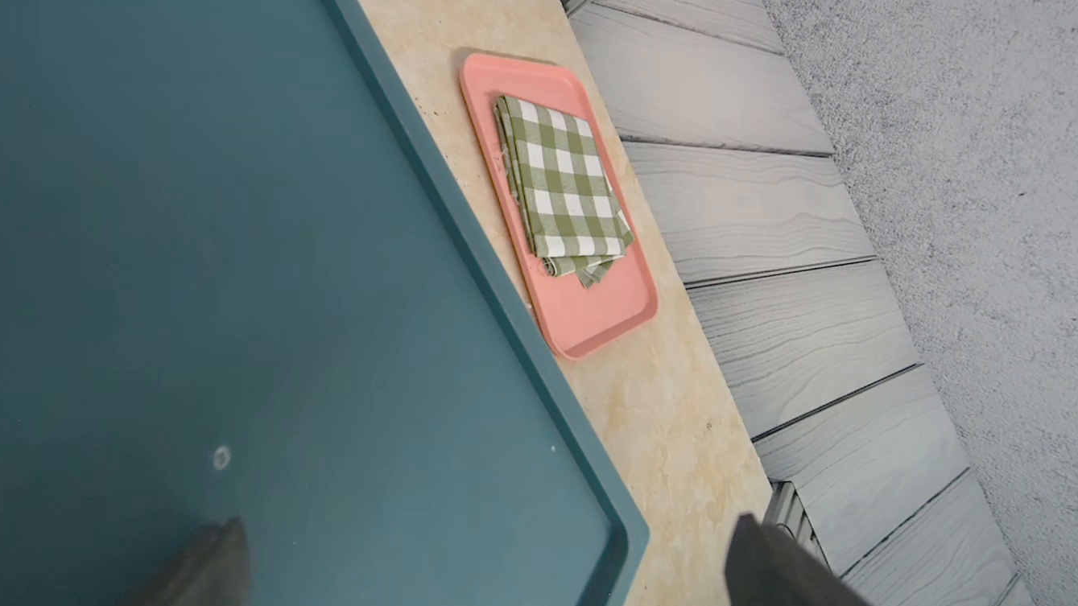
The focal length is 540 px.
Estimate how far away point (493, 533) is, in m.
0.14
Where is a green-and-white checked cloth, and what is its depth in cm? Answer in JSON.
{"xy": [569, 208], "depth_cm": 57.5}
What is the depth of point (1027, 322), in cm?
57.3
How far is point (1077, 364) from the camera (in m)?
0.56
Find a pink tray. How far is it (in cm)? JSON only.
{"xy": [585, 318], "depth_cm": 55.8}
